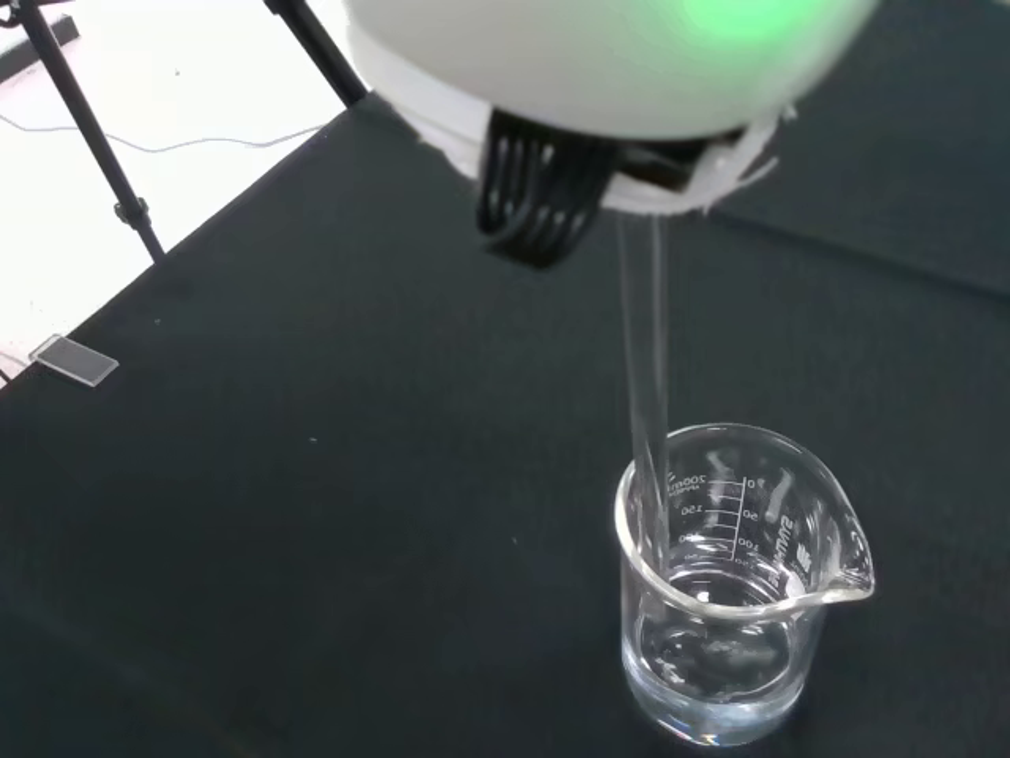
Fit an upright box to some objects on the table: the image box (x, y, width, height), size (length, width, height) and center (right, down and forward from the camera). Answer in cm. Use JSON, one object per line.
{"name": "glass beaker", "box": [615, 425, 259, 320], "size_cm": [6.6, 6.5, 9.5], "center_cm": [6.9, 7.1, 31.3]}

